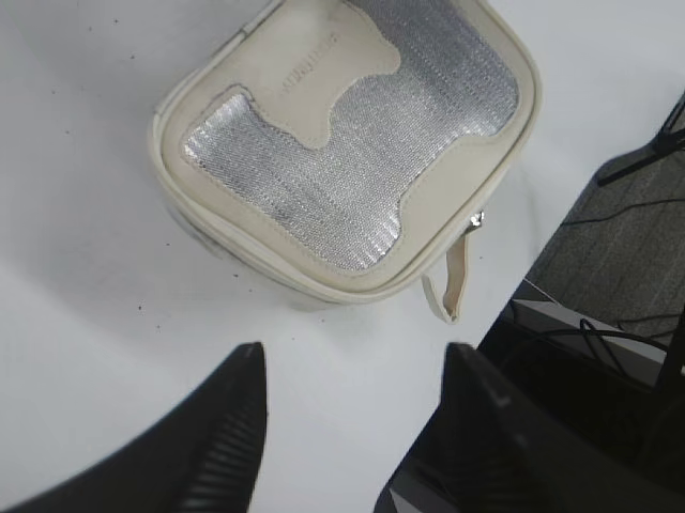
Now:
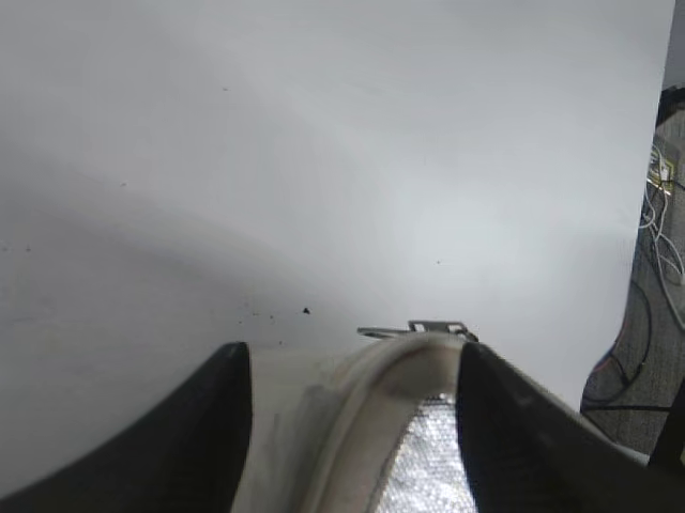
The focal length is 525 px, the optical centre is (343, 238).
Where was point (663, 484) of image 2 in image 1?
on the gripper
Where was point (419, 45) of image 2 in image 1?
out of view
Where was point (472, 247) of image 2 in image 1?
[522, 32]
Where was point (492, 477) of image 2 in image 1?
on the gripper
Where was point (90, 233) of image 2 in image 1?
out of view
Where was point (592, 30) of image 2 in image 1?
out of view
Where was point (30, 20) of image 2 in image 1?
out of view
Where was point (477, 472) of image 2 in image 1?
on the gripper
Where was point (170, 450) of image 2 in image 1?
on the gripper
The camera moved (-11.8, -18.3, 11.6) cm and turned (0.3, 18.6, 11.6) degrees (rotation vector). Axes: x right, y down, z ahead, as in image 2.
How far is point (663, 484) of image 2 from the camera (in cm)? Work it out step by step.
Same point in image 1: it moves with the camera, so can't triangulate
Estimated depth ~ 6.8 cm
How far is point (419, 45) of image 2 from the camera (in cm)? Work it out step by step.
Same point in image 1: out of view, so can't triangulate
Estimated depth ~ 35.1 cm
